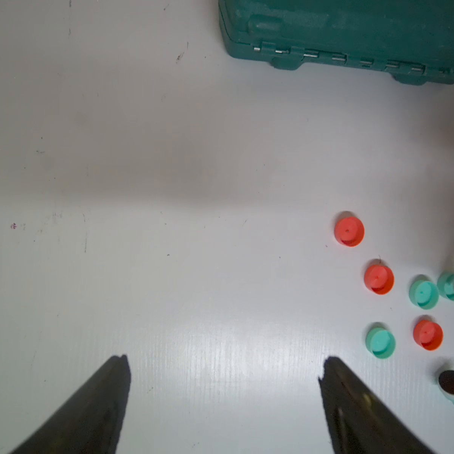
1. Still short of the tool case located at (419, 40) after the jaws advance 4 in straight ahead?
Yes.
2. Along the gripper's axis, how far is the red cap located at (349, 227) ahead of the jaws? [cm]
15.3
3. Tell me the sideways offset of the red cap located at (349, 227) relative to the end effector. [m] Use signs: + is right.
0.118
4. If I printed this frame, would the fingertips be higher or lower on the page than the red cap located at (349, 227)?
Lower.
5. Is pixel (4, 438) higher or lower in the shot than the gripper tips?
Lower.
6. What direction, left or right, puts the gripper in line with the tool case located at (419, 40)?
right
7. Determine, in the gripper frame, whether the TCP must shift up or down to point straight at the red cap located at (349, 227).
down
